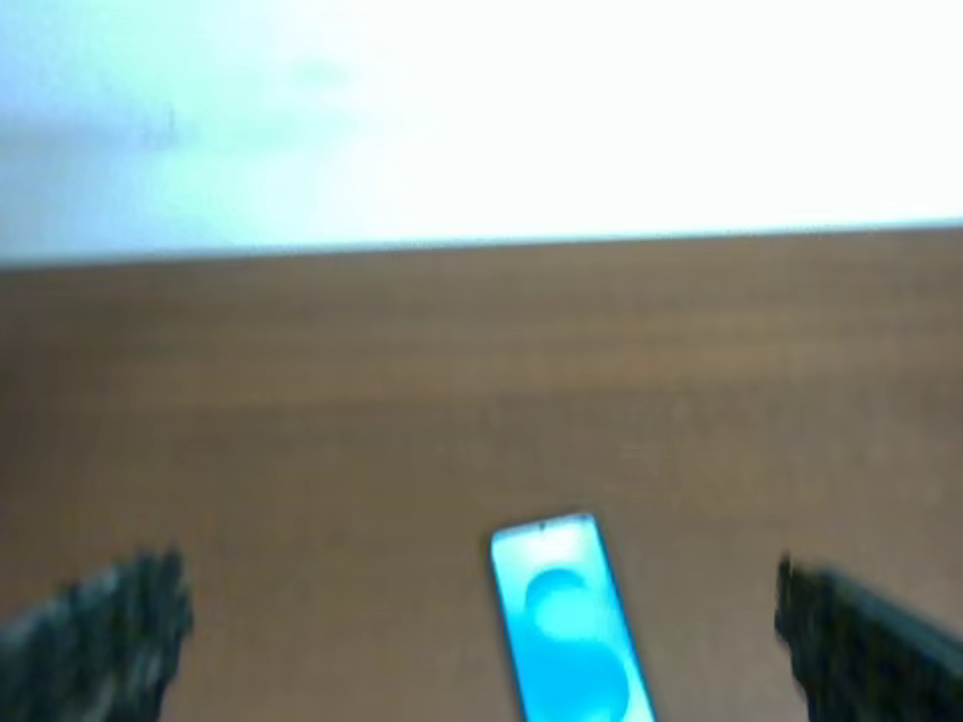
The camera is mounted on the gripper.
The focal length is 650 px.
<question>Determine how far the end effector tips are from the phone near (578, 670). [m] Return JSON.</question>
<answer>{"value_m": 0.334}</answer>
